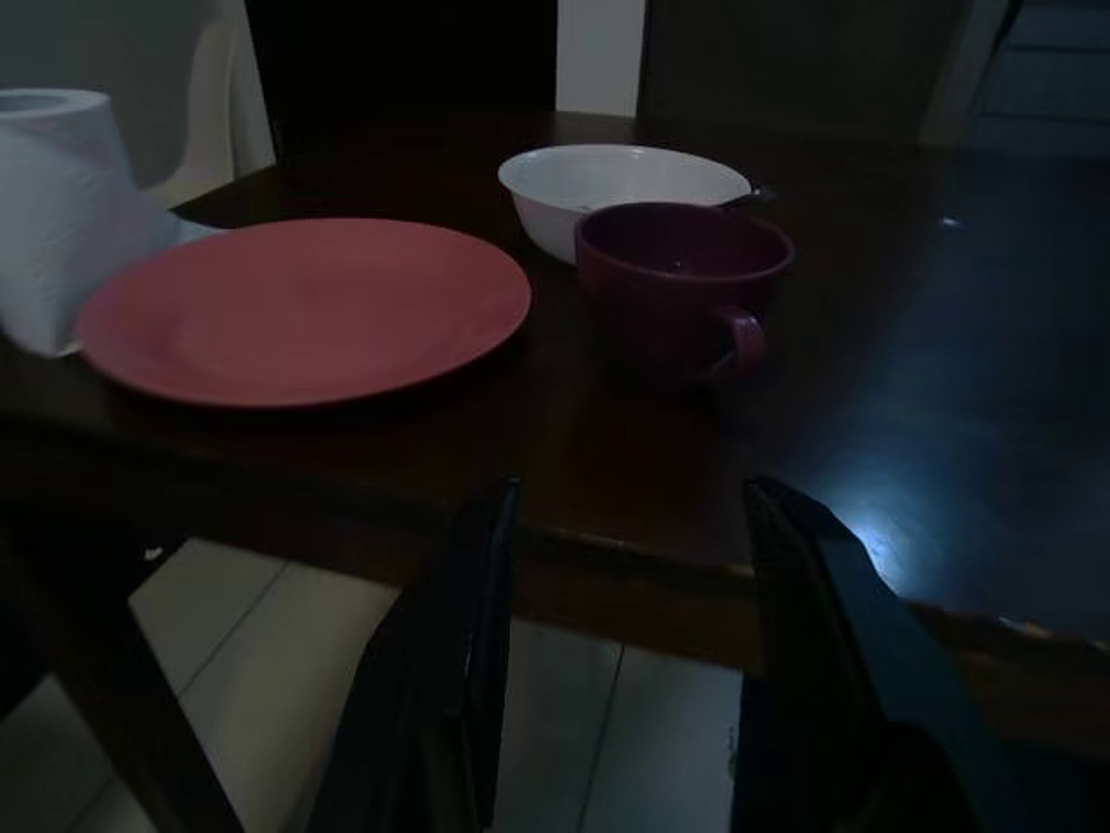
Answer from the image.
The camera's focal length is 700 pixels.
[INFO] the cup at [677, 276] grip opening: 7.8 centimeters
